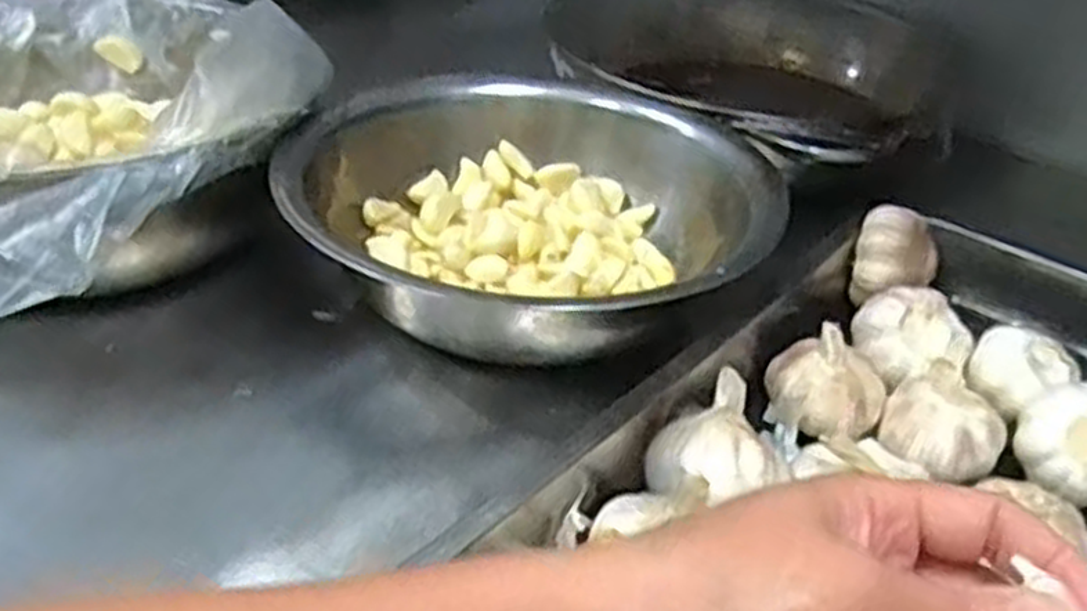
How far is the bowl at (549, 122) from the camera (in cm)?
59.9
